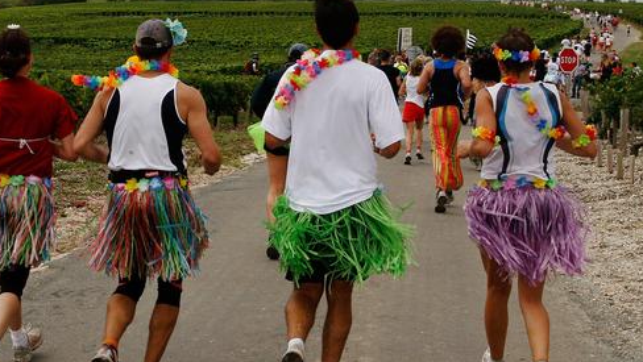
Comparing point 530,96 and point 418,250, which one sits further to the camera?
point 418,250

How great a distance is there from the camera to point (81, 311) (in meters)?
7.25

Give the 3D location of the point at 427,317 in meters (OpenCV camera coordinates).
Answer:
(0.75, 0.97, 7.25)

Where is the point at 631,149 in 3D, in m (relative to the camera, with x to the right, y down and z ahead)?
(5.22, -0.53, 17.40)

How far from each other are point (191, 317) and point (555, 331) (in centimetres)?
250

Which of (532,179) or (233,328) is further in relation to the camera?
(233,328)

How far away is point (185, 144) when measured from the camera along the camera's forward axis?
67.0 ft

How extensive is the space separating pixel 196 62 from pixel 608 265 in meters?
51.7

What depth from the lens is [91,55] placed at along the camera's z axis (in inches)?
2636

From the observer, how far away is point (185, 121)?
5.28m

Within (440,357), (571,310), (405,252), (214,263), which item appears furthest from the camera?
(214,263)

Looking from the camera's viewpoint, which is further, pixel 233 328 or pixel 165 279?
pixel 233 328

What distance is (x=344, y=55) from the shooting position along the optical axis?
16.6 feet

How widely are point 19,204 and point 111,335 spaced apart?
0.95m

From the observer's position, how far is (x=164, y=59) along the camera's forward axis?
17.4ft

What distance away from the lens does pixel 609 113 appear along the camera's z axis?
21.9m

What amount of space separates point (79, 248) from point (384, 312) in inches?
141

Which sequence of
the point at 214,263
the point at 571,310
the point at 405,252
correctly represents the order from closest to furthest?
the point at 405,252
the point at 571,310
the point at 214,263

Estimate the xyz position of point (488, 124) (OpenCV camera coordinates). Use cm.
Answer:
(86, -29, 531)

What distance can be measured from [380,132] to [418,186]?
9.23 metres

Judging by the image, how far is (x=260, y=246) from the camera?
9.82 m

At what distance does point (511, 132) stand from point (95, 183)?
10.3m

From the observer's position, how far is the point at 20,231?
18.2 ft
